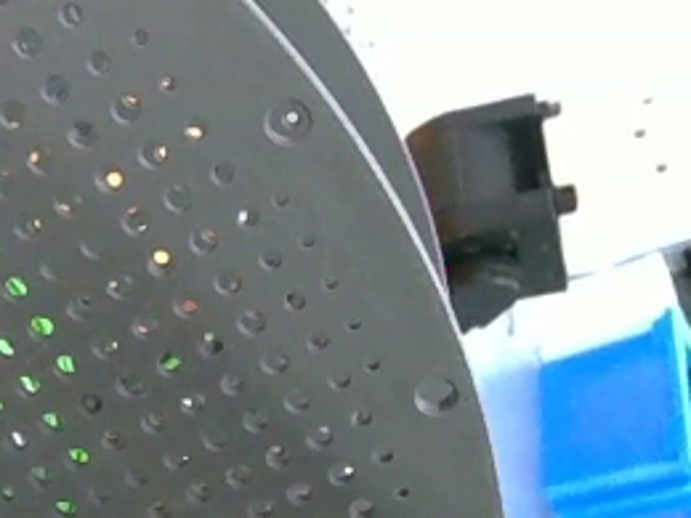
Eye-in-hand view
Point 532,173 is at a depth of 50.6 centimeters.
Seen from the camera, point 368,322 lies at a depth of 10.9 centimeters.
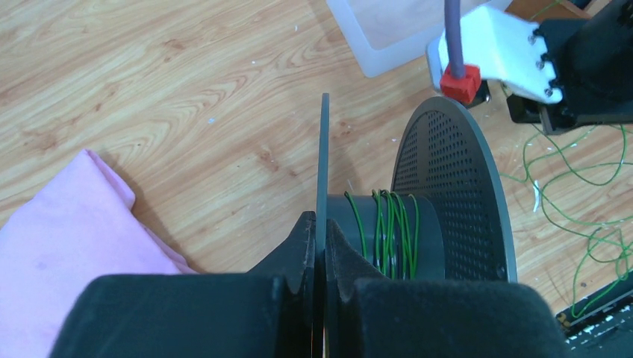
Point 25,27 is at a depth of 38.8 centimeters.
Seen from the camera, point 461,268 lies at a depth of 14.5 centimeters.
